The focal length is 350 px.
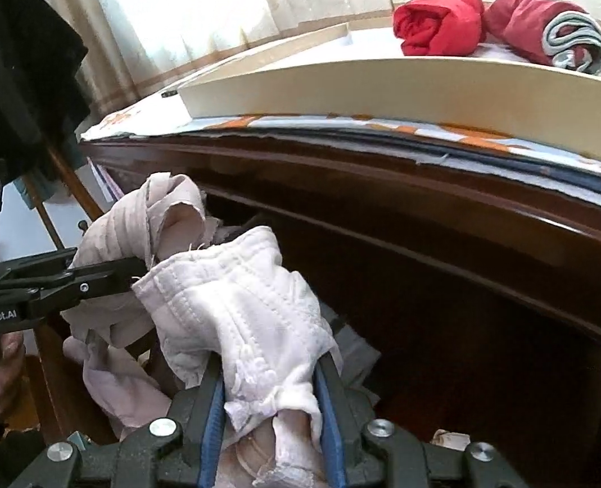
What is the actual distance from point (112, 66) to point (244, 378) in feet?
5.57

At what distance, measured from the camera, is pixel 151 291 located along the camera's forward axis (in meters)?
0.11

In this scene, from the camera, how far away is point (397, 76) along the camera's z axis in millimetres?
112

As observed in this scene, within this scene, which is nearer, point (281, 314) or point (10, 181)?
point (281, 314)

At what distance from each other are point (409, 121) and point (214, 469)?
0.13 metres

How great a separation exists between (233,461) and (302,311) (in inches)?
2.18

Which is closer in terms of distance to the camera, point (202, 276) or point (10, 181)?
point (202, 276)

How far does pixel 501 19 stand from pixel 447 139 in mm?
269

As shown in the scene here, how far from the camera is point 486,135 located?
0.333ft

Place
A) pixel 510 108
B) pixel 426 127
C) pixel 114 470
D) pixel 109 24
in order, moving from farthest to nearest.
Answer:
pixel 109 24
pixel 426 127
pixel 510 108
pixel 114 470

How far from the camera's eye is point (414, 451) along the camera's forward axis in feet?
0.22

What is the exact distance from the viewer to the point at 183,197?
6.47 inches

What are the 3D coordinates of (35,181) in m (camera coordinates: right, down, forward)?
(-1.208, -0.321, 1.237)

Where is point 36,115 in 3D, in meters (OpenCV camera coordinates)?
(-0.921, -0.491, 0.907)

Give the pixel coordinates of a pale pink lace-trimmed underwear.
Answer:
(240,301)

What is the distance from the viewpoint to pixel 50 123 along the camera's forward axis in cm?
96.9

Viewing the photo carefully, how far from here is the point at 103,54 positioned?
1.24 m

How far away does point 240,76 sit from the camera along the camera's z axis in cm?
16.8
